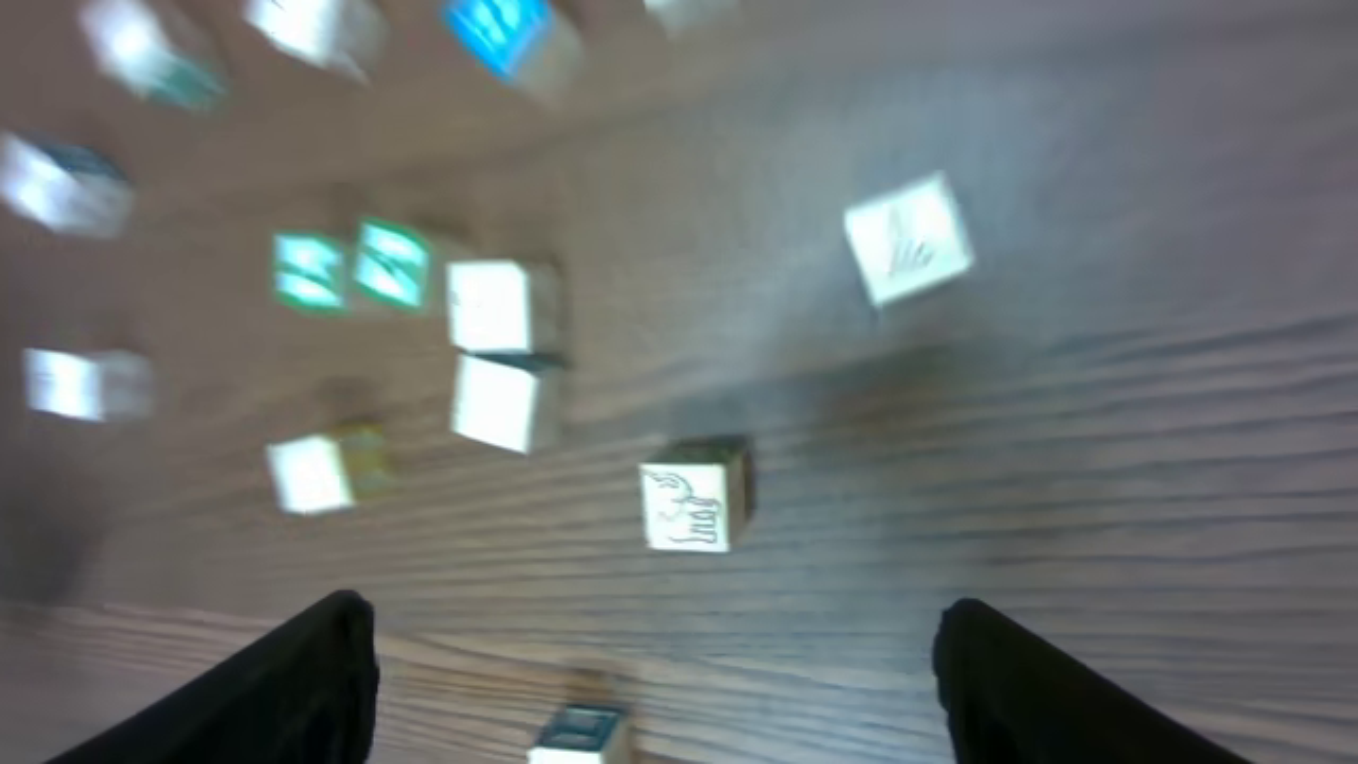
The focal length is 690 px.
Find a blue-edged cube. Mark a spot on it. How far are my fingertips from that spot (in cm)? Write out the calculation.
Where the fingertips would meet: at (671, 632), depth ≈ 9.5 cm
Blue-edged cube: at (64, 187), depth ≈ 32.9 cm
Ahead = object depth − fingertip depth = 32.9 − 9.5 = 23.4 cm
Right of the fingertips ≈ -29.3 cm
Down from the fingertips ≈ -12.7 cm
Distance = √(ahead² + right² + down²) = √(23.4² + (-29.3)² + (-12.7)²) = 39.6 cm
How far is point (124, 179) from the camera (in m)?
0.352
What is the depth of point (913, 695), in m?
0.249
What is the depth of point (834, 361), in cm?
24.7
